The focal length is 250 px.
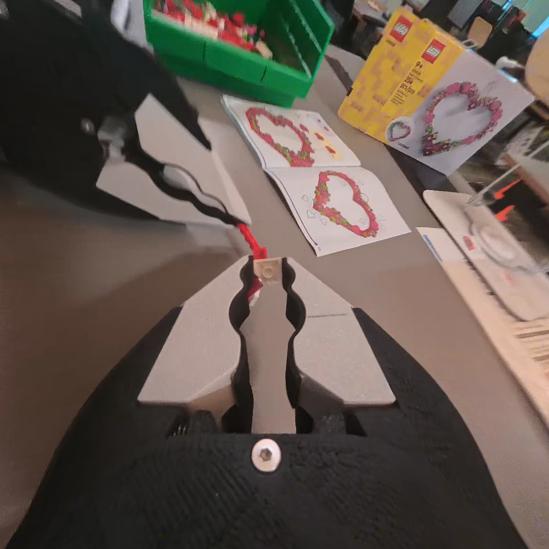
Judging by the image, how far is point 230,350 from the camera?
0.252 ft

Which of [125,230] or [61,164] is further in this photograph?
[125,230]

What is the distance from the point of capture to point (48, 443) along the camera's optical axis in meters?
0.11

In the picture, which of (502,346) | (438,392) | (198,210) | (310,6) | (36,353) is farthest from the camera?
(310,6)

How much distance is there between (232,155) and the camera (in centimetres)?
28.1

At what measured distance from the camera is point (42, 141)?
127mm

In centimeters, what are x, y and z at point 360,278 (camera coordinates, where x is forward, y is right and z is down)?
(25.3, 8.6, 0.5)

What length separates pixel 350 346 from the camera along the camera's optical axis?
0.08 m

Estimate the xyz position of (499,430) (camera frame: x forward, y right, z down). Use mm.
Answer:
(215, 192, 134)

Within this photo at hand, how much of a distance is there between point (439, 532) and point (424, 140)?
1.767ft

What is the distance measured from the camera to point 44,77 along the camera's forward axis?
0.11 m

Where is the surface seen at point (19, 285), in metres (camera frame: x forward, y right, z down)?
(0.142, -0.150, 0.007)

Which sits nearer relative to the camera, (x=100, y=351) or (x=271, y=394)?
(x=100, y=351)

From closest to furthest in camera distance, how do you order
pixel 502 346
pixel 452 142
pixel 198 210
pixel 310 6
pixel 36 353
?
pixel 36 353 < pixel 198 210 < pixel 502 346 < pixel 310 6 < pixel 452 142

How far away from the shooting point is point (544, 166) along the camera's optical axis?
1.43 metres

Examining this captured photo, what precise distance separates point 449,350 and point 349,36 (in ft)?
8.43

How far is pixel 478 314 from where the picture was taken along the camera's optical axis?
29.1 centimetres

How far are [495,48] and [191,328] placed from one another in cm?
522.4

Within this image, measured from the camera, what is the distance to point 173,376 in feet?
0.22

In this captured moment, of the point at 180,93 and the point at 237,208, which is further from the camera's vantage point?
the point at 237,208

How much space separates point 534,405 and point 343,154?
0.36 m

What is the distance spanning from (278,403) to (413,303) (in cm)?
18.3

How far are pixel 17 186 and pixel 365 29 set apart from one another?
258.7 cm
